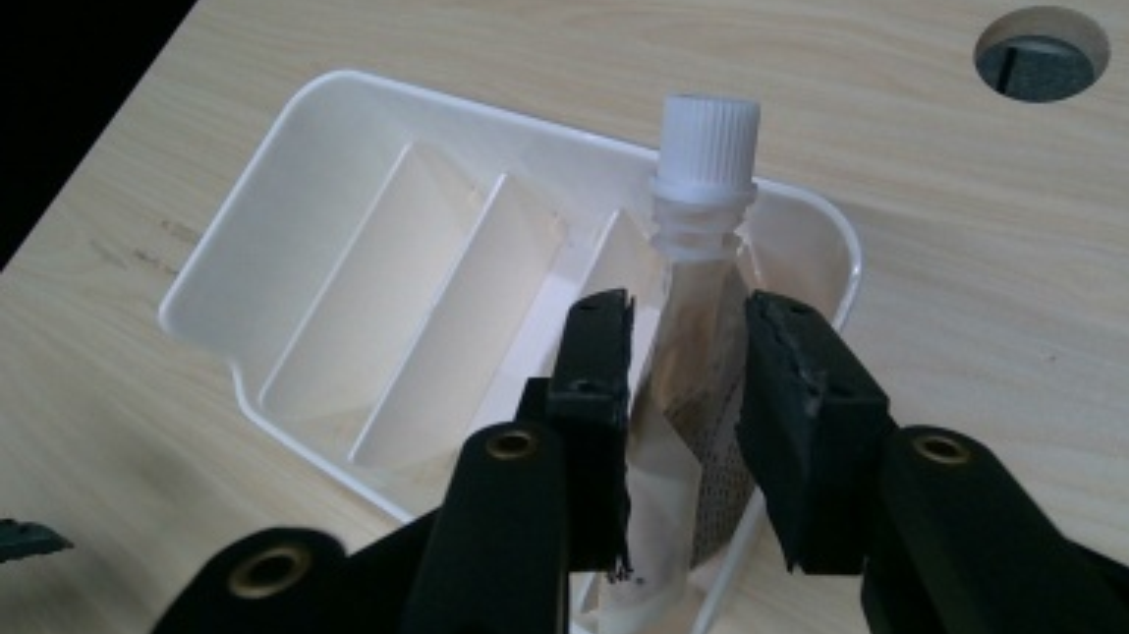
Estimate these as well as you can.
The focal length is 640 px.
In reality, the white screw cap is 0.013 m wide.
